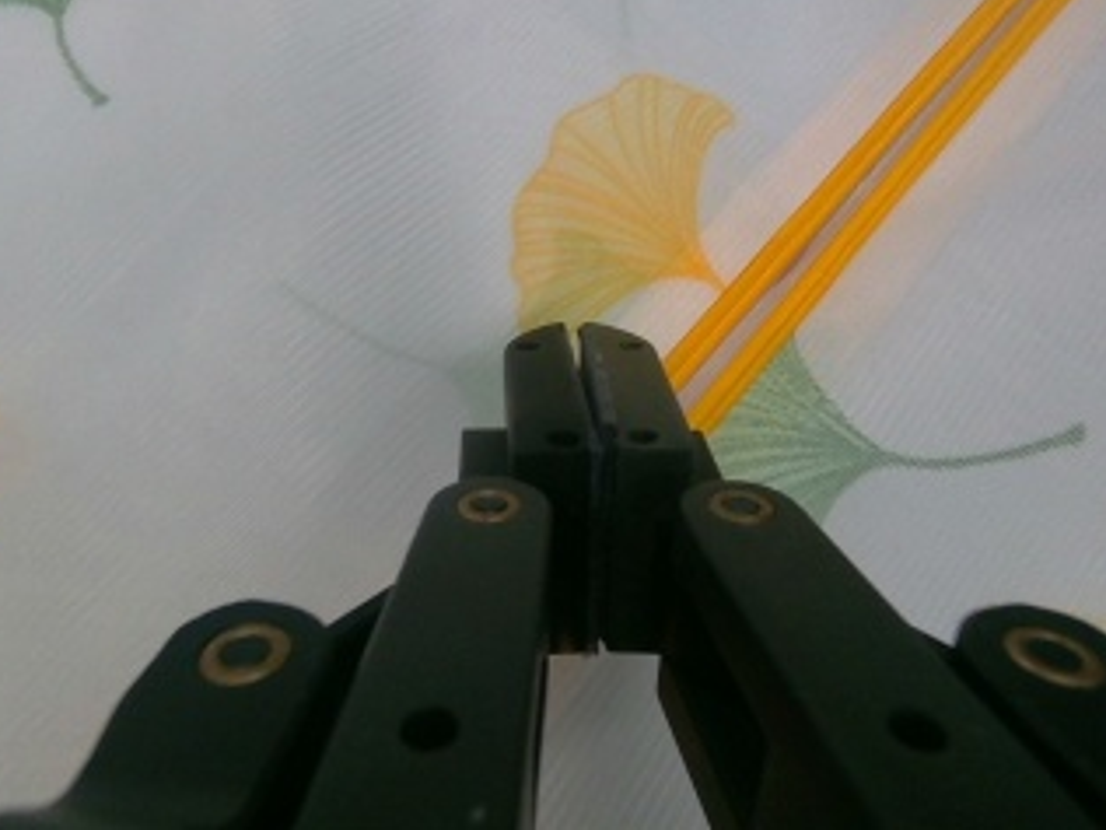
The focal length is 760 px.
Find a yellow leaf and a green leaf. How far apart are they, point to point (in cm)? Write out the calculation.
Yellow leaf: at (617, 197), depth: about 12.4 cm
Green leaf: at (810, 439), depth: about 11.4 cm
Gap in the image plane: about 4.8 cm
Depth gap = 12.4 - 11.4 = 1.0 cm
Distance = sqrt(gap in the image plane^2 + depth gap^2) = sqrt(4.8^2 + 1.0^2) = 4.9 cm
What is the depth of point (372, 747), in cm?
4.8
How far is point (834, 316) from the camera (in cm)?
12.0
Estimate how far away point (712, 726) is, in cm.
6.8
